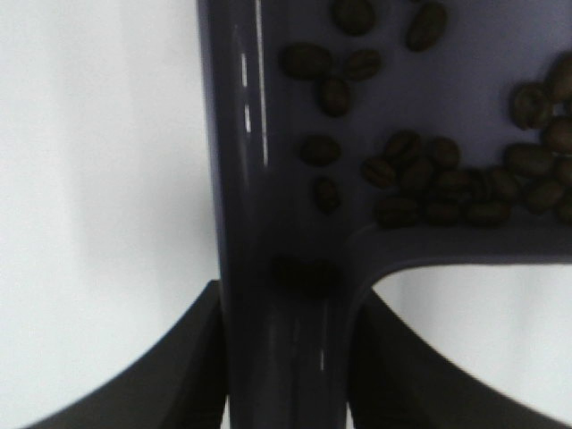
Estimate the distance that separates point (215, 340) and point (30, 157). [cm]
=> ~10.3 centimetres
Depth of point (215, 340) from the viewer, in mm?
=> That's 93 millimetres.
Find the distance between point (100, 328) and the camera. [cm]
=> That's 17.0 centimetres.
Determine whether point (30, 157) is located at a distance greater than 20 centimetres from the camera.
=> Nope
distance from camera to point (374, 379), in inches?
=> Roughly 3.4 inches.
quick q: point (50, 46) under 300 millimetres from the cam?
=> Yep
